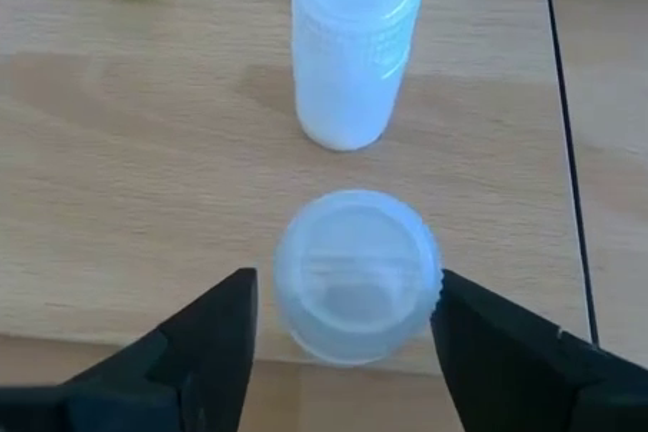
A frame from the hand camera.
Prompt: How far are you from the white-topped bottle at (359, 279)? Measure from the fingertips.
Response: 12 mm

